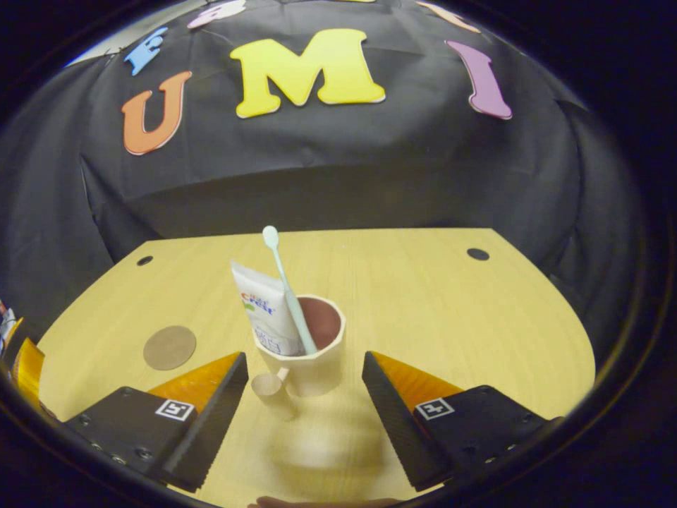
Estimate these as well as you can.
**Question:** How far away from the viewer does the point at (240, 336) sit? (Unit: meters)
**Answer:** 0.262 m.

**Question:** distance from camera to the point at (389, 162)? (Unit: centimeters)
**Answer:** 46.8 cm.

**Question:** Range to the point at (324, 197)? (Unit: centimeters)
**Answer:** 52.4 cm.

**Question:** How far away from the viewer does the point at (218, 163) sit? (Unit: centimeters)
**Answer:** 47.4 cm.

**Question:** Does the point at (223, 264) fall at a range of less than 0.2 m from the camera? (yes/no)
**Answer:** No.

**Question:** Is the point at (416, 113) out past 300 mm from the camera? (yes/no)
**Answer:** Yes.

